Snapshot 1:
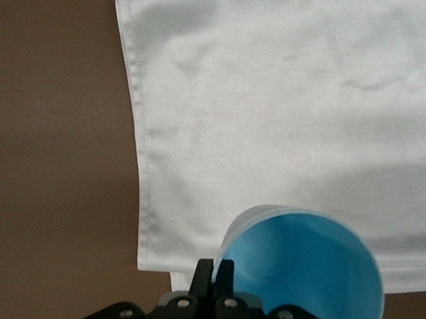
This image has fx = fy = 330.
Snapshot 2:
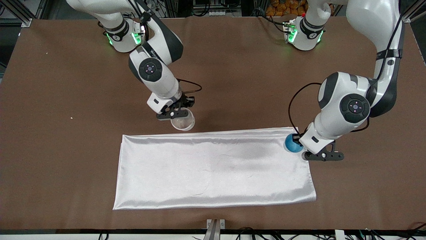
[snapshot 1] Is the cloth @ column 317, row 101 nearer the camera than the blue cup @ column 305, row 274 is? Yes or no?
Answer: no
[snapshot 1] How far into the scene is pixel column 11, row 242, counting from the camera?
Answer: 393 mm
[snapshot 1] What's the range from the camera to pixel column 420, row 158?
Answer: 334 mm
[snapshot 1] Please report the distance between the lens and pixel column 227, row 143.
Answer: 353 mm
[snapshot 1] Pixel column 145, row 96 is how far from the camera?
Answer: 356 mm
